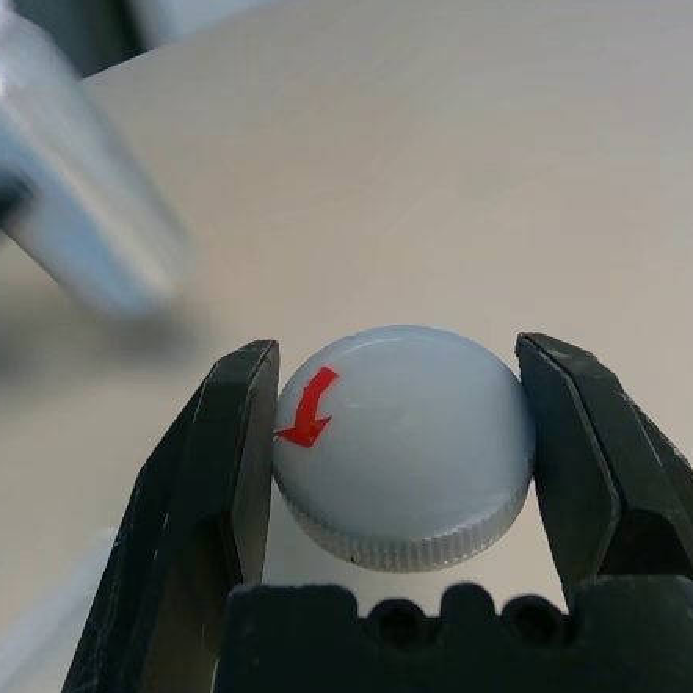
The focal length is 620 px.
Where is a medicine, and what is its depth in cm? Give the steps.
Position in the image: (402, 449)
Edges: (403, 326), (403, 569)
Size in the image = 569 − 326 = 243 px
Physical size ≈ 4.7 cm
Depth = focal length × physical size / size in the image = 620 × 4.7 / 243 = 12.0 cm
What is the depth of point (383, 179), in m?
0.528
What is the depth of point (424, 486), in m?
0.106
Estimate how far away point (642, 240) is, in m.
0.423
